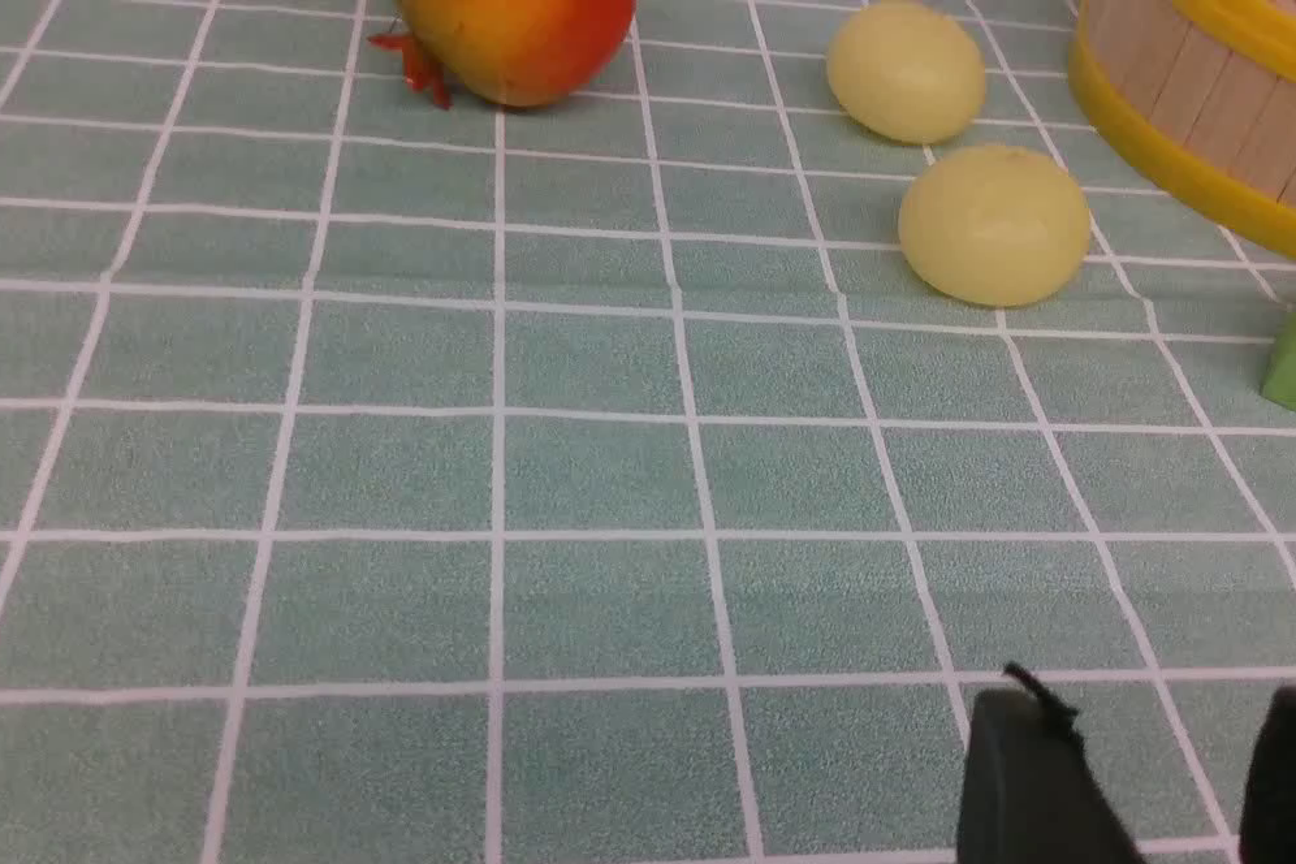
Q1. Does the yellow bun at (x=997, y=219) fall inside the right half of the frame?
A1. yes

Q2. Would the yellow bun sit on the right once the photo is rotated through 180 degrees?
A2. no

